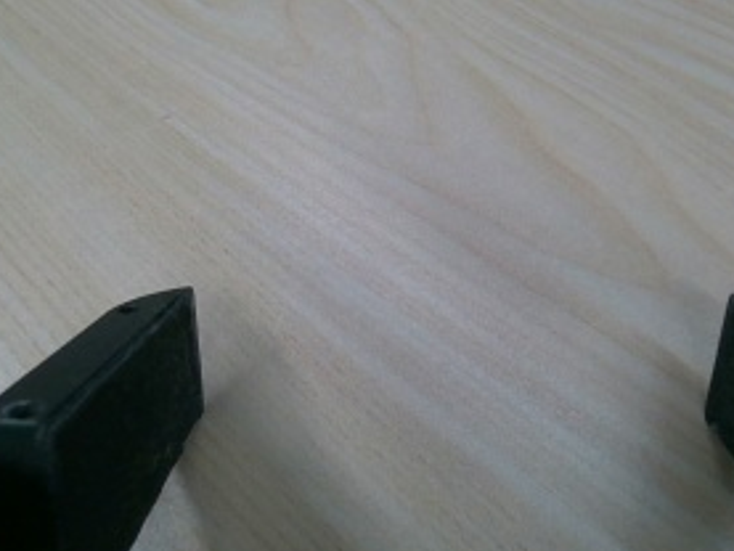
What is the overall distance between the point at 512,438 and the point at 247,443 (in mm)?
45

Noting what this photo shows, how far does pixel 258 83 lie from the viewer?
0.136m

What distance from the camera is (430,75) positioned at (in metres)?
0.136

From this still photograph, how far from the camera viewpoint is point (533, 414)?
9.8 centimetres

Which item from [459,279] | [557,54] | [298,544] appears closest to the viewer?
[298,544]

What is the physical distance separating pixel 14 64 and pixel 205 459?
0.110 m

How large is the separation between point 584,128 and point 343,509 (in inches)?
3.73

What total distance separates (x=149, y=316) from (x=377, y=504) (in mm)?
47

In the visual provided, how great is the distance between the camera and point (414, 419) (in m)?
0.098

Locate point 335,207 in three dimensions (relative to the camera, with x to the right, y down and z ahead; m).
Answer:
(-0.006, -0.014, 0.119)

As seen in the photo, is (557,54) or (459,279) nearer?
(459,279)

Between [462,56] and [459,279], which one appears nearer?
[459,279]

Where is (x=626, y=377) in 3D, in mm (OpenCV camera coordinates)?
(46, 18, 100)

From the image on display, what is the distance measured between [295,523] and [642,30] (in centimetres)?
13.8

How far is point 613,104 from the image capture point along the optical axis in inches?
5.12

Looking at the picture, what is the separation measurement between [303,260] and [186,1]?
85 mm

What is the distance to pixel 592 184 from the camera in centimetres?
12.0

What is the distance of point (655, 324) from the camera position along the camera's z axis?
0.105 meters

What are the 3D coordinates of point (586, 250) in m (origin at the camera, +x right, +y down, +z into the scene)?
(0.044, -0.005, 0.112)

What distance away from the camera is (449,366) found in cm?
10.3

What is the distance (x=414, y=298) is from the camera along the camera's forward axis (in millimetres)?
109

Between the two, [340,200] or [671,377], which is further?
[340,200]

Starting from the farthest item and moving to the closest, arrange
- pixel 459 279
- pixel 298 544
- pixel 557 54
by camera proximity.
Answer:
pixel 557 54, pixel 459 279, pixel 298 544
